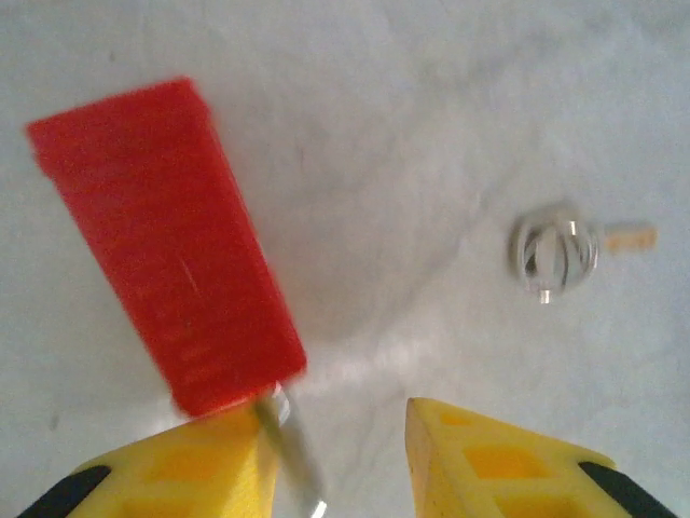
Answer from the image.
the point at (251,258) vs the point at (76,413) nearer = point at (251,258)
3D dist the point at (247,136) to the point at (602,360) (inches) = 5.3
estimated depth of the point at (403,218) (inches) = 4.2
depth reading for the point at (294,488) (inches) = 4.7
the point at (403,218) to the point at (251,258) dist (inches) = 2.1
